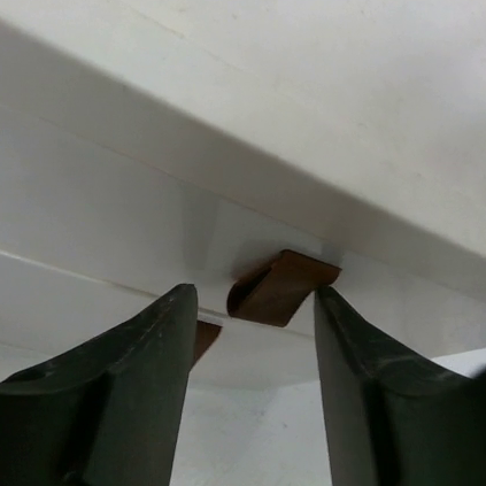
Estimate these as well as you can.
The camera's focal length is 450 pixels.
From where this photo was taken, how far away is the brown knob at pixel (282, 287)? 13.6 centimeters.
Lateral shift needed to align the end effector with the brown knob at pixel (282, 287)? Right 0.9 centimeters.
